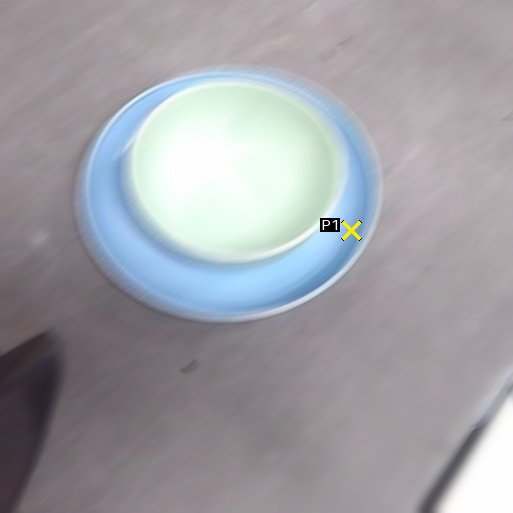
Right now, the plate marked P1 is 33.3 centimetres from the gripper tips.
